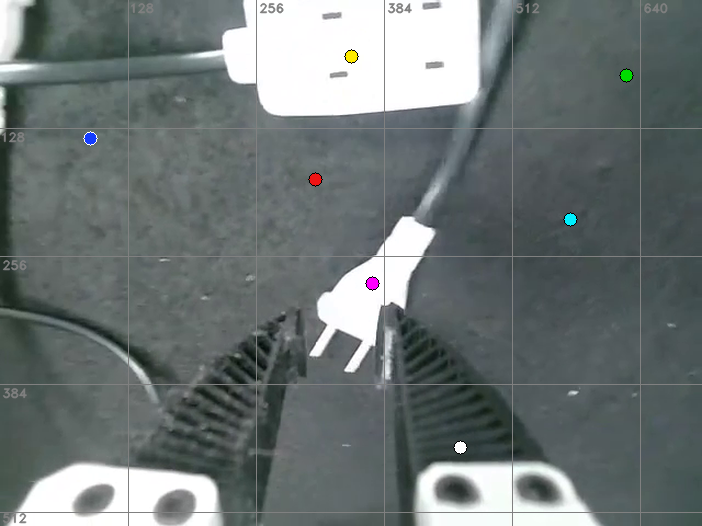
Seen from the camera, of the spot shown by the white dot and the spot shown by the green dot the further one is the spot shown by the green dot.
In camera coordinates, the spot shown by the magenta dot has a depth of 15.3 centimetres.
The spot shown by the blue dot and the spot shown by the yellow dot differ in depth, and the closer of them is the spot shown by the yellow dot.
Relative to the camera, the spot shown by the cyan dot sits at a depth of 14.3 centimetres.
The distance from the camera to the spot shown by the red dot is 14.1 centimetres.
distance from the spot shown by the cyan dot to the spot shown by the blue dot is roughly 13.7 centimetres
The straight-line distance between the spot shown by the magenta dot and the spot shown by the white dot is 7.3 centimetres.
